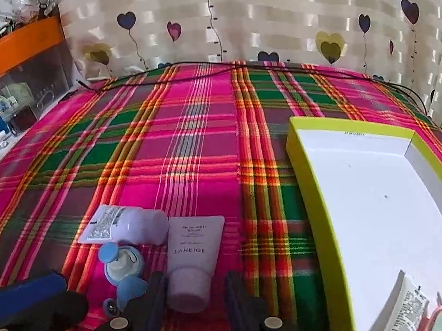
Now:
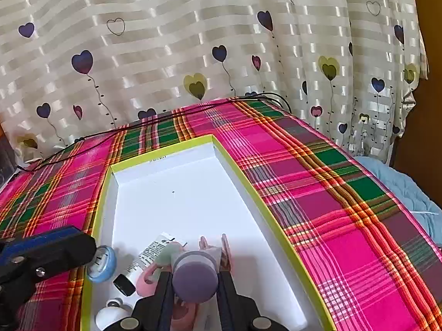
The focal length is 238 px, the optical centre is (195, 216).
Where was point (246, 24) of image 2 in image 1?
[391, 6]
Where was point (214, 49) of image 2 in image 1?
[360, 16]
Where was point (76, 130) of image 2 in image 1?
[164, 52]
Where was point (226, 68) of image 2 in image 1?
[366, 41]
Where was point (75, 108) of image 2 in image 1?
[171, 25]
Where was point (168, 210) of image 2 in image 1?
[391, 228]
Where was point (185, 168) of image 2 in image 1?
[382, 161]
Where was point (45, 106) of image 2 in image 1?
[129, 15]
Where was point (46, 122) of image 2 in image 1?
[127, 35]
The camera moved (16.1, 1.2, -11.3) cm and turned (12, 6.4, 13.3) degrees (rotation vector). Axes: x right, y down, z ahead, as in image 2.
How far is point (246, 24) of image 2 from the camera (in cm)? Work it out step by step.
Same point in image 1: (391, 6)
Lens distortion: too large to triangulate
Estimated depth ≈ 46.8 cm
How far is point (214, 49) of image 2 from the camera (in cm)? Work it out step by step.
Same point in image 1: (360, 16)
Lens distortion: too large to triangulate
Estimated depth ≈ 49.2 cm
